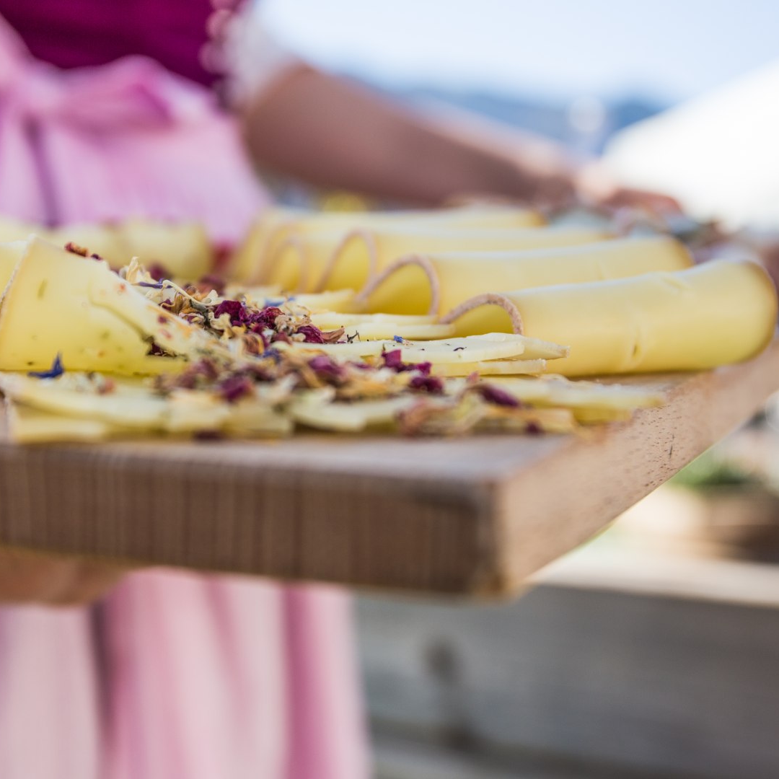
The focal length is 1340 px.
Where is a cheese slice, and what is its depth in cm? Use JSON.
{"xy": [515, 272], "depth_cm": 38.3}
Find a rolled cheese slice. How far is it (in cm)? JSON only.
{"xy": [638, 318], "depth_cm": 35.8}
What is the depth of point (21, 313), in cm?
31.7
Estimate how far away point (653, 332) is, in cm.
36.2
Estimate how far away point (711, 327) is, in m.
0.375
